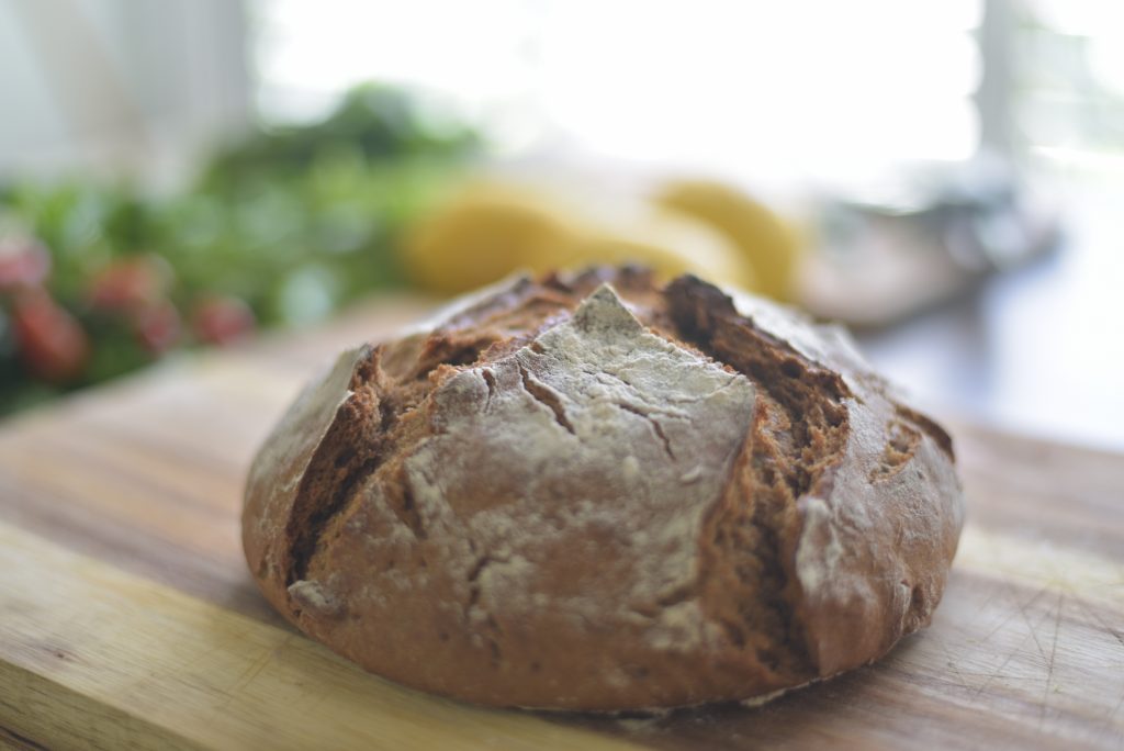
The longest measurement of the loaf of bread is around 0.205 m.
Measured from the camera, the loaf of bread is 0.477 m away.
